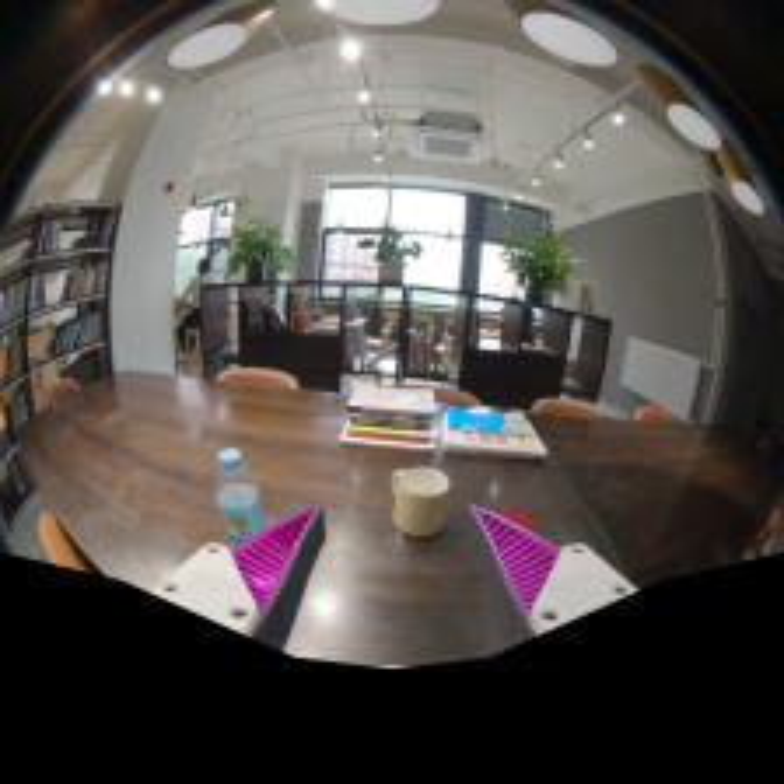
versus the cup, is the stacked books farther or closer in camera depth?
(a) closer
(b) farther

b

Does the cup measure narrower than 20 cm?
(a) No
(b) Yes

b

